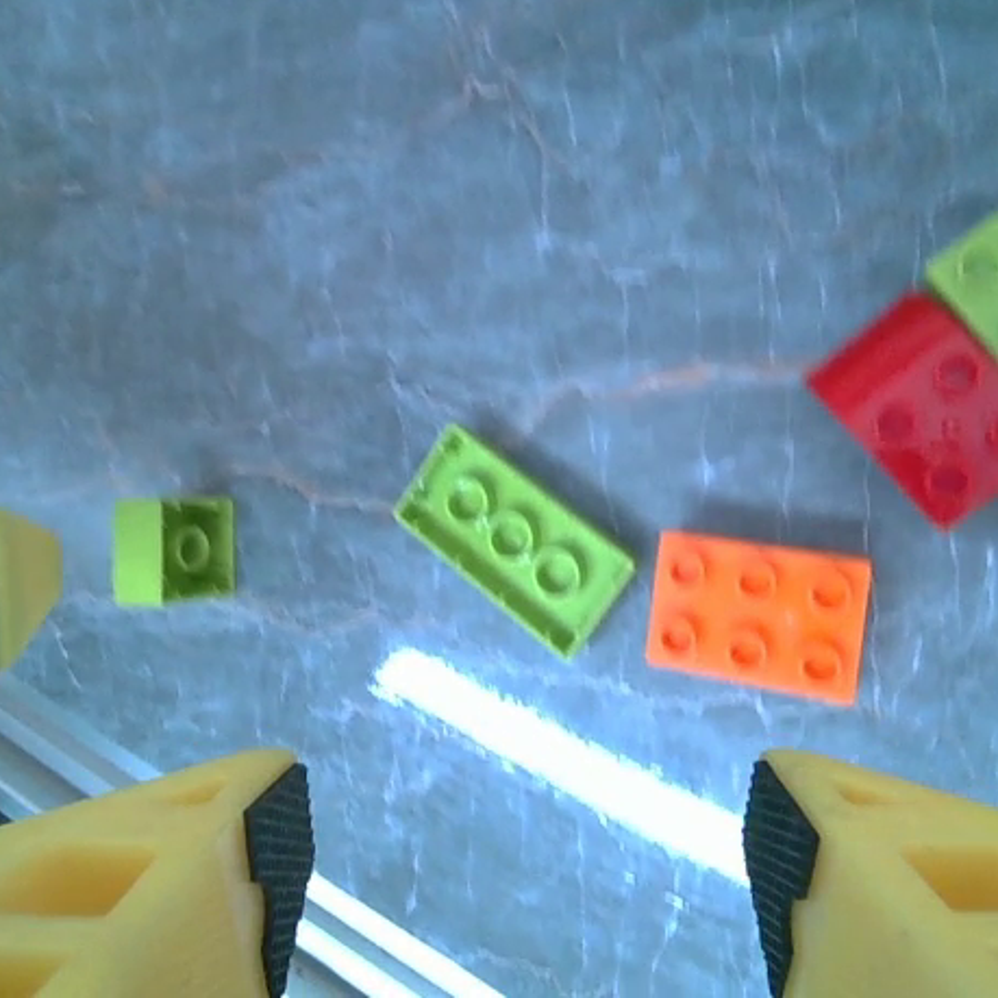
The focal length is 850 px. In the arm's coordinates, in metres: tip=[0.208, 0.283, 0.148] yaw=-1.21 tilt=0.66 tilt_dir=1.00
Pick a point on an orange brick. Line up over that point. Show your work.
Orange brick: at (759, 614)
Spot straight below the gripper: (728, 648)
Error right in the picture ≈ 0.007 m
Error up in the picture ≈ 0.008 m
Picture right, in the arm's axes = (cos(yaw), sin(yaw)) = (cos(-1.21), sin(-1.21)) = (0.353, -0.936)
Picture up, in the arm's axes = (-sin(yaw), cos(yaw)) = (0.936, 0.353)
Move = error right × picture right + error up × picture up = 0.007 × (0.353, -0.936) + 0.008 × (0.936, 0.353) = (0.010, -0.004) m
Goal = tip + move = (0.208, 0.283) + (0.010, -0.004) = (0.218, 0.279) m
Length of the move = √(0.010² + (-0.004)²) = 0.011 m
Lined up before moving (within 0.02 m)? 0.011 < 0.02, so yes
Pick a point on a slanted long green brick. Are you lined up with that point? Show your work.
Slanted long green brick: at (520, 538)
Spot straight below the gripper: (728, 648)
Error right in the picture ≈ -0.057 m
Error up in the picture ≈ 0.025 m
Picture right, in the arm's axes = (cos(yaw), sin(yaw)) = (cos(-1.21), sin(-1.21)) = (0.353, -0.936)
Picture up, in the arm's axes = (-sin(yaw), cos(yaw)) = (0.936, 0.353)
Move = error right × picture right + error up × picture up = -0.057 × (0.353, -0.936) + 0.025 × (0.936, 0.353) = (0.003, 0.062) m
Goal = tip + move = (0.208, 0.283) + (0.003, 0.062) = (0.211, 0.345) m
Length of the move = √(0.003² + 0.062²) = 0.062 m
Lined up (within 0.02 m)? 0.062 ≥ 0.02, so no
